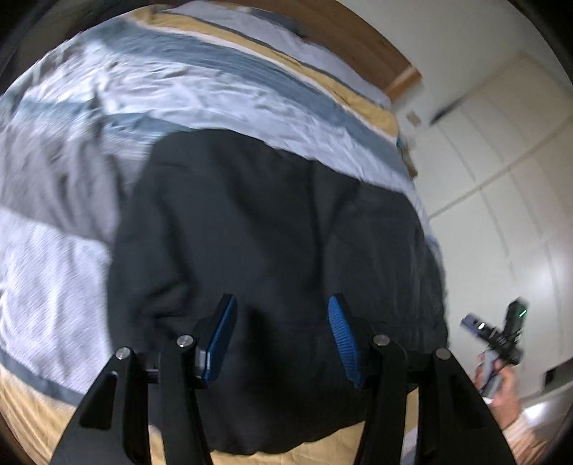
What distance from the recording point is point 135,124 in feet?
0.922

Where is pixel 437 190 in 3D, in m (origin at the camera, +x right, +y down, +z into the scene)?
(1.181, -0.382, 1.350)

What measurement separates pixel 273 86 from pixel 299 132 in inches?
9.37

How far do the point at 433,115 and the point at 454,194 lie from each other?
76.8 cm

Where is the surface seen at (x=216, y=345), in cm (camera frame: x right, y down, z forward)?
(-2.6, 4.1, 7.5)

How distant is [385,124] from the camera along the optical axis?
1054 millimetres

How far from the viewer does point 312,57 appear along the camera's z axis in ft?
2.769

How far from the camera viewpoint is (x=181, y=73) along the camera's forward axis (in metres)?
0.396

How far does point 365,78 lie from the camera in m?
1.136

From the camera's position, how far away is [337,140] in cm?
64.7

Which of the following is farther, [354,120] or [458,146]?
[458,146]

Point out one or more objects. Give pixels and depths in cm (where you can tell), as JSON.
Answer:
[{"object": "wooden headboard", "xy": [358, 36]}, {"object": "large black jacket", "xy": [272, 243]}, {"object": "striped bedspread", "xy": [222, 97], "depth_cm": 43.4}]

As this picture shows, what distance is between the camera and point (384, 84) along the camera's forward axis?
1.150m

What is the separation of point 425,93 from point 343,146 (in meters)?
1.377

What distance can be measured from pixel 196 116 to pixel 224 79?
228 mm

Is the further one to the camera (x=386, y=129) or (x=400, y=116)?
(x=400, y=116)

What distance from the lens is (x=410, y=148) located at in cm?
162.7
